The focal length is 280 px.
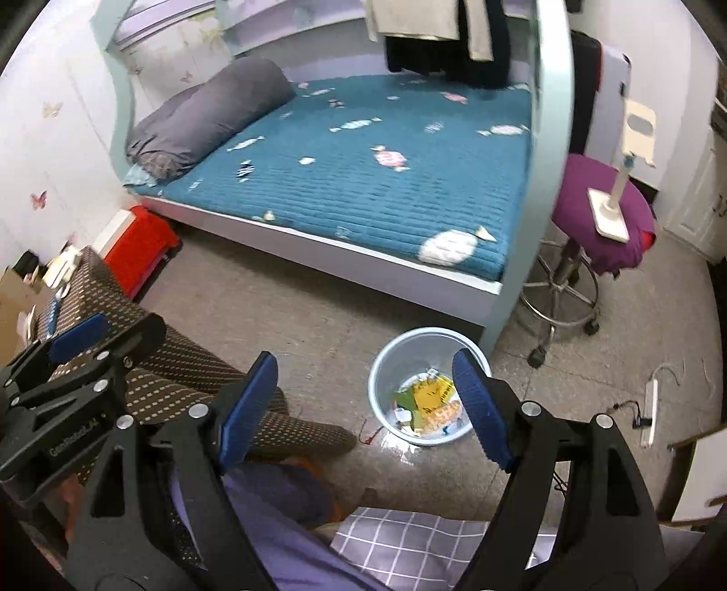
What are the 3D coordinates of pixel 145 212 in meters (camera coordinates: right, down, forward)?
(-1.200, -0.367, 1.141)

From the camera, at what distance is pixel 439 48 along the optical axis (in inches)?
32.88

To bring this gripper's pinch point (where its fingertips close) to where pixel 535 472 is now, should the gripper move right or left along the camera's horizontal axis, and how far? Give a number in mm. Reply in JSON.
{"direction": "right", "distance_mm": 41}

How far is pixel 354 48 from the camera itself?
118.6cm

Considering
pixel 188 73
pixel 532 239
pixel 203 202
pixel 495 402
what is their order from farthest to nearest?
pixel 188 73 > pixel 203 202 > pixel 532 239 > pixel 495 402

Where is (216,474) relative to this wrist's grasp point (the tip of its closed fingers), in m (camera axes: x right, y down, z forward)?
(-0.040, 0.014, -0.077)

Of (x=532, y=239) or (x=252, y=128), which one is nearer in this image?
(x=532, y=239)

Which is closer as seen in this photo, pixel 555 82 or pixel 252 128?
pixel 555 82

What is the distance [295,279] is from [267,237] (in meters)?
0.376

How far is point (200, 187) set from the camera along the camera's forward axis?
2.851ft

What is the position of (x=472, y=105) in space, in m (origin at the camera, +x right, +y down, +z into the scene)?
(0.390, -0.638, 0.833)

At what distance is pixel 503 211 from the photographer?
19.29 inches

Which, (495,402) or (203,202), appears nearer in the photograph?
(495,402)

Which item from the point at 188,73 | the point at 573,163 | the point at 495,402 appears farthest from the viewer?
the point at 188,73

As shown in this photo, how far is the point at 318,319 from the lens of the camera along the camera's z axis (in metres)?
0.954

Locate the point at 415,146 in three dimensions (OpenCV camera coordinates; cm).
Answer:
(13.6, -36.7, 70.3)

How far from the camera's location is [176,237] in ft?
4.367

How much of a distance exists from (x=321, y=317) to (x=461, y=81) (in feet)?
3.803

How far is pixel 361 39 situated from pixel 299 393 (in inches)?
67.12

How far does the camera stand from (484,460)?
1.953 ft

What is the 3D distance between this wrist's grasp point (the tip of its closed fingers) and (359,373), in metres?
0.734

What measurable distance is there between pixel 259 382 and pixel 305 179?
2.299ft

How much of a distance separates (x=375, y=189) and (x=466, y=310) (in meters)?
0.329

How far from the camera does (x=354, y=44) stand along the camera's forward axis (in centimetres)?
115.8

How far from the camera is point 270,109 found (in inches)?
47.65

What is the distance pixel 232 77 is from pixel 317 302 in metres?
1.220

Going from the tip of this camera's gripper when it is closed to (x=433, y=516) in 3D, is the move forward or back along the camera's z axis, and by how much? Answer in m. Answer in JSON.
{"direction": "forward", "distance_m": 0.124}
